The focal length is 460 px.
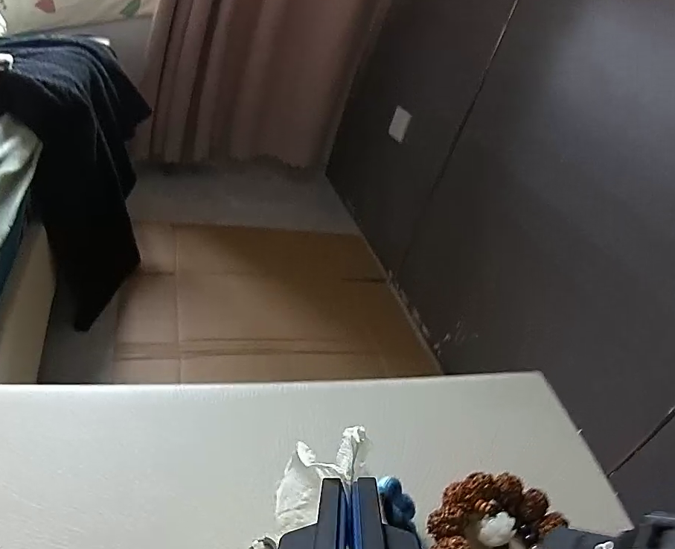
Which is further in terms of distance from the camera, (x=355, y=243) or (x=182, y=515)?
(x=355, y=243)

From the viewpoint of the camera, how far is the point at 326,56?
135.9 centimetres

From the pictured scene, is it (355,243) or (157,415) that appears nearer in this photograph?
(157,415)

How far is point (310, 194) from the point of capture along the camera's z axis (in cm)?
154.7

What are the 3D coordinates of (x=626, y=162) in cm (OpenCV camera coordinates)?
(44.0, -19.9, 59.9)

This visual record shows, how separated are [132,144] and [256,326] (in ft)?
2.700

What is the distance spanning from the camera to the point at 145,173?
139.9 centimetres

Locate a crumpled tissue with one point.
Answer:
[316,477]

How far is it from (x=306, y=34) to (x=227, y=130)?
408 mm

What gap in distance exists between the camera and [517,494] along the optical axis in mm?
210

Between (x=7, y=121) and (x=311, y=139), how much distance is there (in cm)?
114.1

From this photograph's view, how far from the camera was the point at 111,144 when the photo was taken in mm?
876

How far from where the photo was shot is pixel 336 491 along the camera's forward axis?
0.110 metres

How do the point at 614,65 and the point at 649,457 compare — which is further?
the point at 614,65

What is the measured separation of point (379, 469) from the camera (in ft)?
0.727

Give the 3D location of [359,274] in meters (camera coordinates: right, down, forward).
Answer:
(0.057, 0.000, 1.219)

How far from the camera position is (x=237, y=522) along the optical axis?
17.8 cm

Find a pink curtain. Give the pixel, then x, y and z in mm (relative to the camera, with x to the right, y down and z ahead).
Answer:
[268,4], at (-207, -839, 1221)

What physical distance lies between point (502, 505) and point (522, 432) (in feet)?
0.248
